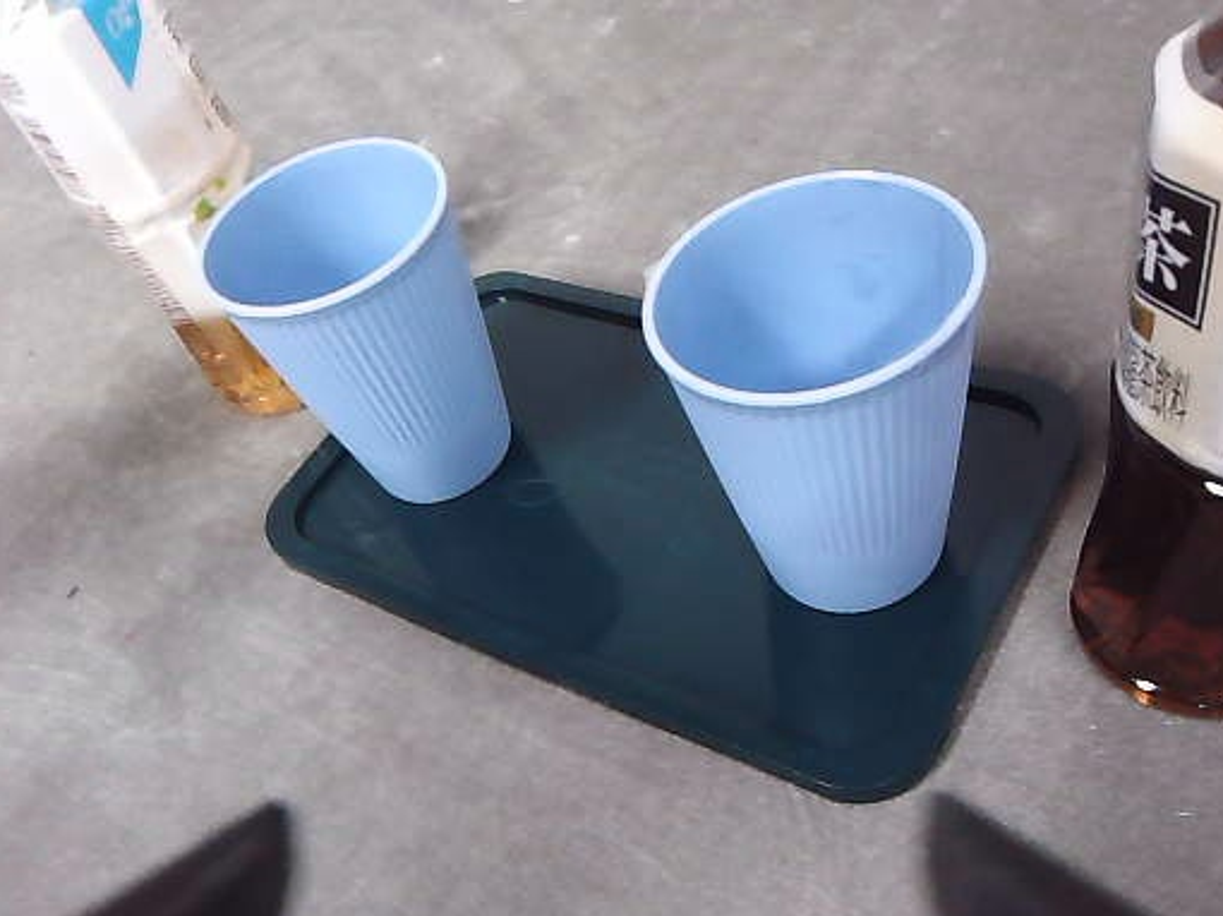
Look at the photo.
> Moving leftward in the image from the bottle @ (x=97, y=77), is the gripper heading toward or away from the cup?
Away from
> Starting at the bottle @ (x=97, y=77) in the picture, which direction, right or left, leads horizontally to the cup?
Right
